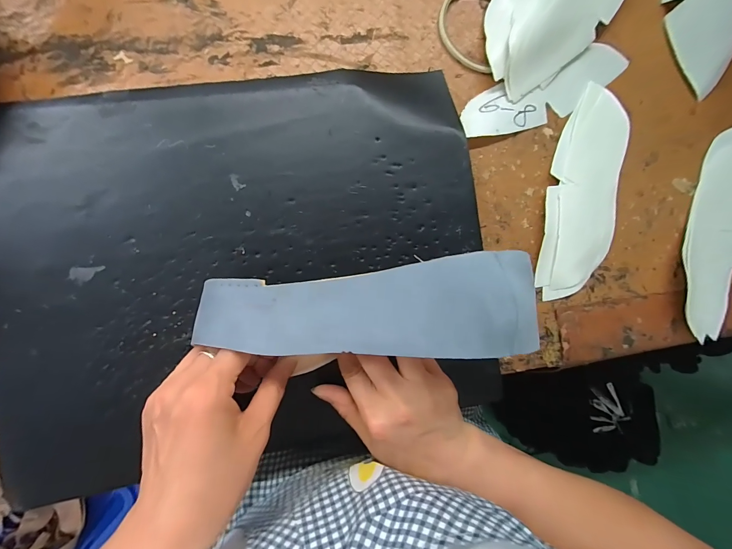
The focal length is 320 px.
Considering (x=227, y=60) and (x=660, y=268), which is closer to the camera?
(x=227, y=60)

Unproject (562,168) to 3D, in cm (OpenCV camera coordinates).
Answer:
(20.0, -10.8, 32.9)

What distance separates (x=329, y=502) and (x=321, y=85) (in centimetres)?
32.6

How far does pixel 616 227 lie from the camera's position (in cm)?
34.3

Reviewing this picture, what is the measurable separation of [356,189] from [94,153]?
0.689 feet

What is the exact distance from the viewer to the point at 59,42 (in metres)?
0.271

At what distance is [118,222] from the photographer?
260 millimetres

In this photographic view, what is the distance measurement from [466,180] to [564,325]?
0.177 meters

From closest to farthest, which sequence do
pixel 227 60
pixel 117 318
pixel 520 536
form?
pixel 520 536, pixel 117 318, pixel 227 60

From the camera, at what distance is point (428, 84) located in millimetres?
313

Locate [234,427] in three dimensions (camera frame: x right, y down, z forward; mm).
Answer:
(-83, 97, 205)

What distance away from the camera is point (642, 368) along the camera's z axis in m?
0.958

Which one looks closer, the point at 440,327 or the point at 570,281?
the point at 440,327

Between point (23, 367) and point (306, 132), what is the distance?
0.960ft

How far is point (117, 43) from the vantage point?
0.911ft

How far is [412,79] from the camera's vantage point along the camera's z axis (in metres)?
0.313

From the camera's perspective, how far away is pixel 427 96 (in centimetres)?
30.8

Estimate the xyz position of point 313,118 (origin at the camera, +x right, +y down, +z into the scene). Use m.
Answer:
(-0.045, -0.135, 0.279)

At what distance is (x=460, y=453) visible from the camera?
0.823 feet

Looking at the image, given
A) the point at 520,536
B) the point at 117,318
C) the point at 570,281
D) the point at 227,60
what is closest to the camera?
the point at 520,536

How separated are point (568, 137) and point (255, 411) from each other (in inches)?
15.10

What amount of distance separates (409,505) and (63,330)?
28.7 centimetres
